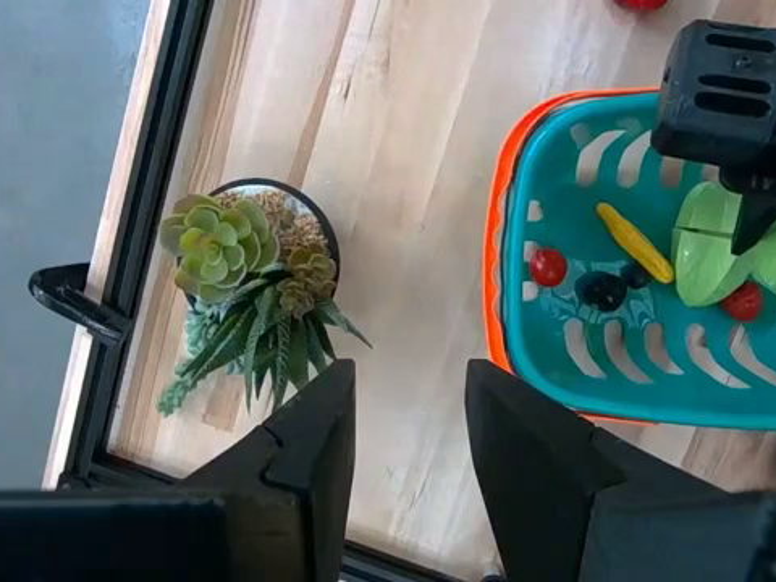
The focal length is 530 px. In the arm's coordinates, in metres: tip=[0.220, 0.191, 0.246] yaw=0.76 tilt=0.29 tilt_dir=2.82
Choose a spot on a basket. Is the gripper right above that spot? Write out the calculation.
Basket: at (653, 362)
Where the gripper would land: (441, 289)
Gap right in the image ≈ 0.136 m
Gap up in the image ≈ -0.045 m
Image right, in the arm's axes = (cos(yaw), sin(yaw)) = (cos(0.76), sin(0.76)) = (0.725, 0.689)
Image up, in the arm's axes = (-sin(yaw), cos(yaw)) = (-0.689, 0.725)
Move = gap right × image right + gap up × image up = 0.136 × (0.725, 0.689) + (-0.045) × (-0.689, 0.725) = (0.130, 0.061) m
Target = tip + move = (0.220, 0.191) + (0.130, 0.061) = (0.350, 0.252) m
Distance to move = √(0.130² + 0.061²) = 0.144 m
Lined up (within 0.02 m)? 0.144 ≥ 0.02, so no
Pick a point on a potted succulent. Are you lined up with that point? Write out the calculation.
Potted succulent: at (248, 236)
Where the gripper would land: (441, 289)
Gap right in the image ≈ -0.109 m
Gap up in the image ≈ 0.036 m
Image right, in the arm's axes = (cos(yaw), sin(yaw)) = (cos(0.76), sin(0.76)) = (0.725, 0.689)
Image up, in the arm's axes = (-sin(yaw), cos(yaw)) = (-0.689, 0.725)
Move = gap right × image right + gap up × image up = -0.109 × (0.725, 0.689) + 0.036 × (-0.689, 0.725) = (-0.104, -0.049) m
Target = tip + move = (0.220, 0.191) + (-0.104, -0.049) = (0.116, 0.142) m
Distance to move = √((-0.104)² + (-0.049)²) = 0.115 m
Lined up (within 0.02 m)? 0.115 ≥ 0.02, so no
